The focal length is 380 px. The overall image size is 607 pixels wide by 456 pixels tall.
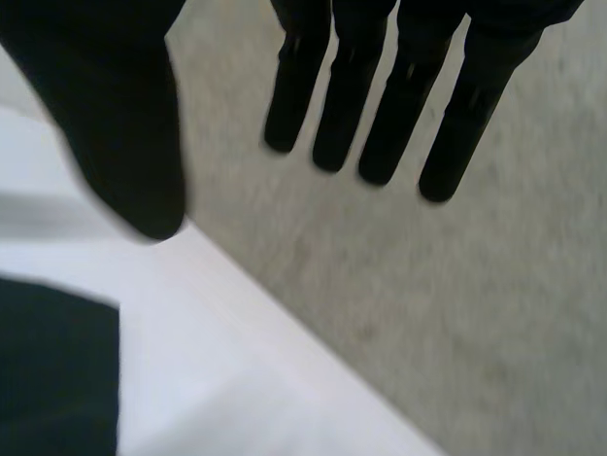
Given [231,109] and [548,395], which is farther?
[231,109]

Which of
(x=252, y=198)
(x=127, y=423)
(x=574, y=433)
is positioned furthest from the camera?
(x=252, y=198)

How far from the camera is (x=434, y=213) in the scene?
0.610m

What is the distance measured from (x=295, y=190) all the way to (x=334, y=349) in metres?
0.292

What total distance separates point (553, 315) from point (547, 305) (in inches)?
0.60

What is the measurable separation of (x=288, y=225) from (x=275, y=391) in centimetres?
30.7

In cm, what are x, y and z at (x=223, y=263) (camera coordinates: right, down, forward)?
(-15.0, 6.6, 72.5)

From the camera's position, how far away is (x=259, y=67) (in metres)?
0.727

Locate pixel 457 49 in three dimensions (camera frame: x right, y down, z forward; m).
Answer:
(0.241, -0.280, 0.591)

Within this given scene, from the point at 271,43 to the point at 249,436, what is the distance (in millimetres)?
649

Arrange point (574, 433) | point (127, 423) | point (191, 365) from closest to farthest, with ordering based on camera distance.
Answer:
point (127, 423) < point (191, 365) < point (574, 433)

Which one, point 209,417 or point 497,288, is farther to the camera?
point 497,288

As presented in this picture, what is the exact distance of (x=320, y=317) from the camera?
27.00 inches

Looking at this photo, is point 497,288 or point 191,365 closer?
point 191,365

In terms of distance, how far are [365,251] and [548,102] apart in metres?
0.349

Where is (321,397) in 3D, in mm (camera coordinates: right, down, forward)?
(26, 238, 541)

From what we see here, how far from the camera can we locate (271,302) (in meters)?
0.702

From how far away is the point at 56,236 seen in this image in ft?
1.612

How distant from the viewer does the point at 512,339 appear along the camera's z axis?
571 mm

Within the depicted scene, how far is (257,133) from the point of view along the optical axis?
73.2 centimetres

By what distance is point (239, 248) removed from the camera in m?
0.750

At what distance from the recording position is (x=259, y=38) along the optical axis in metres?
0.726

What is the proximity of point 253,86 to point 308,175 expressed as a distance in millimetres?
211
